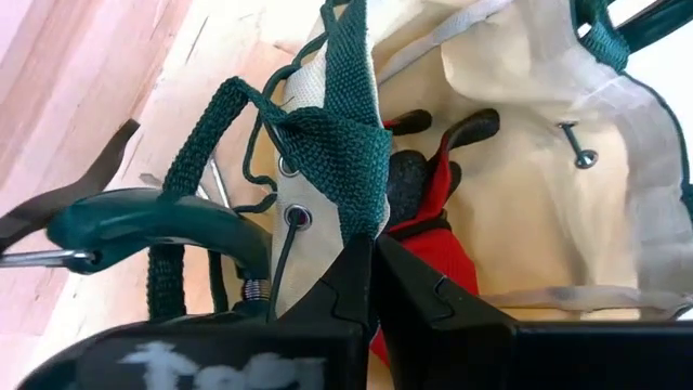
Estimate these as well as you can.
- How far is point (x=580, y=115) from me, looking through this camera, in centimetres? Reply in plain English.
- The z-distance from the camera to point (x=580, y=115) is 15.2 centimetres.
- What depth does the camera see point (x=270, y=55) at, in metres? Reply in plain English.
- Along the camera's viewing axis, point (x=270, y=55) is 0.235 metres out.
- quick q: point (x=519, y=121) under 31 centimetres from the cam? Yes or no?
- yes
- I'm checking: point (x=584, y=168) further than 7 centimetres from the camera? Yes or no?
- yes
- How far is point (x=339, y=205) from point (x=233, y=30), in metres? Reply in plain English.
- Measured point to point, point (x=339, y=205) and point (x=233, y=30) are 0.187 metres apart.
